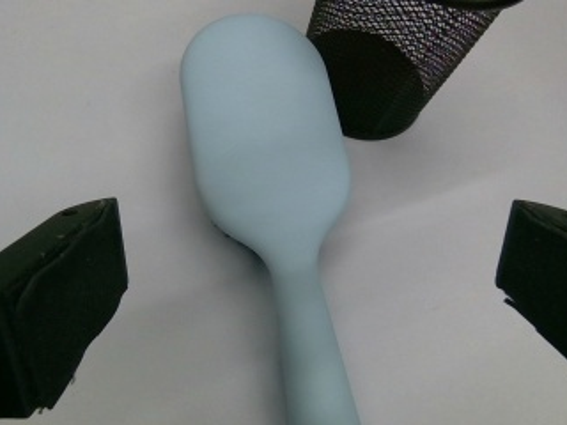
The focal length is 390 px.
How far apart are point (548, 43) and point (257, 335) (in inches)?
12.01

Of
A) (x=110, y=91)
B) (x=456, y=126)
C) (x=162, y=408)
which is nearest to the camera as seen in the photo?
(x=162, y=408)

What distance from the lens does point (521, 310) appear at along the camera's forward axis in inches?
3.31

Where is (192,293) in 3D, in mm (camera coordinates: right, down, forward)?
(-42, 37, 178)

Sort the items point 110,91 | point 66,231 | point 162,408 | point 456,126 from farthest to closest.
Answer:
point 456,126
point 110,91
point 162,408
point 66,231

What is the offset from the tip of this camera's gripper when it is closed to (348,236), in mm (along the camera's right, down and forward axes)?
(23, 11, 91)

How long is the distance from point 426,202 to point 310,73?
98 millimetres

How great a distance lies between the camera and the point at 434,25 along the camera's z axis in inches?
5.94

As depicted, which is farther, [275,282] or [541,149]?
[541,149]

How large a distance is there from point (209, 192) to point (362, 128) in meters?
0.103

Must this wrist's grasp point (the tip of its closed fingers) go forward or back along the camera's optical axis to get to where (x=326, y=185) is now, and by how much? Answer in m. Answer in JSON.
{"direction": "forward", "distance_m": 0.059}

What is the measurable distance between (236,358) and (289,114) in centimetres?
11.2

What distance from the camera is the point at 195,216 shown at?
192 mm

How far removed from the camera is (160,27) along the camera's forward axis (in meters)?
0.233

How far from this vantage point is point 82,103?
0.205 metres

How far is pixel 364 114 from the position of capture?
20.9 cm

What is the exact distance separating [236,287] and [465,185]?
0.147 meters

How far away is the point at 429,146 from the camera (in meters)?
0.233

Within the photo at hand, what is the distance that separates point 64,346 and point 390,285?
0.158 metres

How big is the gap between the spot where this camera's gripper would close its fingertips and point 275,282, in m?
0.060

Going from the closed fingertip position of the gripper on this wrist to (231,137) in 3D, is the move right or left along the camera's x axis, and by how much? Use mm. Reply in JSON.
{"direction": "left", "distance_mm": 33}

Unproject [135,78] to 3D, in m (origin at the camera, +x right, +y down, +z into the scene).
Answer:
(-0.083, -0.075, 0.216)

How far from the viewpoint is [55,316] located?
0.067 m

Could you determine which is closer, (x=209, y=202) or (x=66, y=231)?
(x=66, y=231)

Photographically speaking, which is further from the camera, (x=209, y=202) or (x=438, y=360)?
(x=438, y=360)

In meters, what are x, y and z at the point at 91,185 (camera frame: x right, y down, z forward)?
(-0.094, -0.013, 0.189)

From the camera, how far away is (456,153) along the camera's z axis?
0.235 meters
